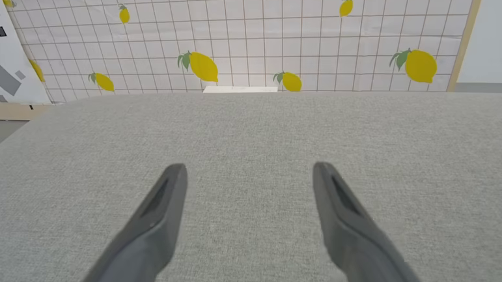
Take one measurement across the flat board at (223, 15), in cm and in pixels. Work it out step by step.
Actual span ≈ 126.7 cm
Opposite edges: (10, 15), (473, 15)
Span in the image = 473 - 10 = 463 px
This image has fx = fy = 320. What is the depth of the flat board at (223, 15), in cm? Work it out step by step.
Distance from the camera = focal length · actual span / span in the image = 320 · 126.7 / 463 = 87.6 cm
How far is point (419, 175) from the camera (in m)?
0.25
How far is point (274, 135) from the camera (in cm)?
31.8
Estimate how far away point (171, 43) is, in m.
0.92
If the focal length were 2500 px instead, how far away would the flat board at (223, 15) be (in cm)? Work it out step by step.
Distance from the camera = focal length · actual span / span in the image = 2500 · 126.7 / 463 = 684.1 cm
